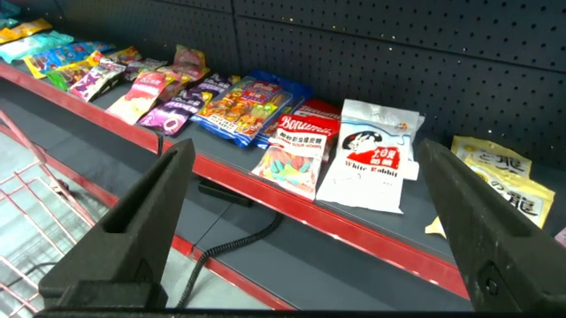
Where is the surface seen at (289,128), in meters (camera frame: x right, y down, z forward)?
(0.010, -0.064, 0.581)

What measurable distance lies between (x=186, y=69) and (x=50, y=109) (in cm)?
105.5

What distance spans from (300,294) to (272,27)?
68.4 centimetres

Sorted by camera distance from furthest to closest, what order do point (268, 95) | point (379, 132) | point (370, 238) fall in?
point (268, 95), point (379, 132), point (370, 238)

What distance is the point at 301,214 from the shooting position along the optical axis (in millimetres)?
511

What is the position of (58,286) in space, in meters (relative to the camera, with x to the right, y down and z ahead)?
(-0.050, 0.028, 0.064)

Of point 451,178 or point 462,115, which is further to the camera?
point 462,115

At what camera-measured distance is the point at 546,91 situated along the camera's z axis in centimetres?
49.5

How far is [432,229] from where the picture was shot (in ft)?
1.47

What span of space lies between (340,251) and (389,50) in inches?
22.31

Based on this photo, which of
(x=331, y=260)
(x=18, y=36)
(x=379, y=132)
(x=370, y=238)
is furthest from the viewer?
(x=18, y=36)

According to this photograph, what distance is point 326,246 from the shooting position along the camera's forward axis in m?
0.88

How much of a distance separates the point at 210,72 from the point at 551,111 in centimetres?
76.7

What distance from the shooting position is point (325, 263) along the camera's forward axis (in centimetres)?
84.4

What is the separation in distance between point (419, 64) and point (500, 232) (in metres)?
0.56

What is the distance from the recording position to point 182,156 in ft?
0.37

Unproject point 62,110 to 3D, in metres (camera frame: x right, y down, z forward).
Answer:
(-1.078, -0.245, 1.406)

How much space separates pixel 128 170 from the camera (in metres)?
1.12

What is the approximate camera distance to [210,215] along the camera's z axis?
0.97 metres

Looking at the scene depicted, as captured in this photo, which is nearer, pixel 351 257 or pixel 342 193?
pixel 342 193

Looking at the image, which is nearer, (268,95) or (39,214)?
(268,95)

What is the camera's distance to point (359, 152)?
0.52 meters

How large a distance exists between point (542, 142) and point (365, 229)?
38.4 cm
